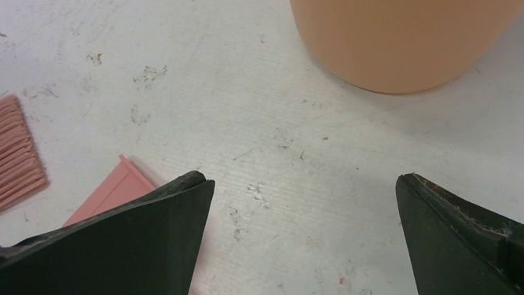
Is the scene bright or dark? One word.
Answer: Bright
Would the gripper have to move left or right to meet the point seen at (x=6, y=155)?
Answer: Left
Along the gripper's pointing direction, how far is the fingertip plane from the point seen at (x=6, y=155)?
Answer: ~4.9 inches
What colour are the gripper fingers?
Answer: The gripper fingers are black.
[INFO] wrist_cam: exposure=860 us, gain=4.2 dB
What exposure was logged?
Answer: 860 us
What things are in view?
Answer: A rounded tan-orange object, a ribbed reddish piece, a flat pinkish piece and two black gripper fingers are on or above a scuffed pale surface.
